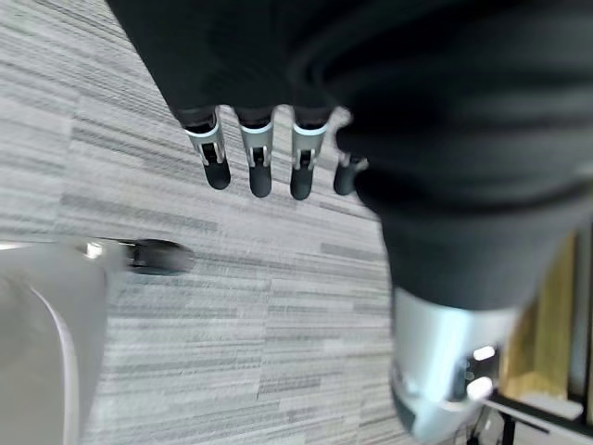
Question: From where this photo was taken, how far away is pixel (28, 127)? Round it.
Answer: About 0.46 metres.

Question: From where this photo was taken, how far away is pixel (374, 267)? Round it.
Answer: About 0.91 metres.

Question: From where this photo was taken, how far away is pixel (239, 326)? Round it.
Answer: About 0.66 metres.

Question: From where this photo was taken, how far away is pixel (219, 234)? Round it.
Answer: About 0.64 metres.

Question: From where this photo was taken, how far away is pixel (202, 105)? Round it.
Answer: About 0.10 metres.

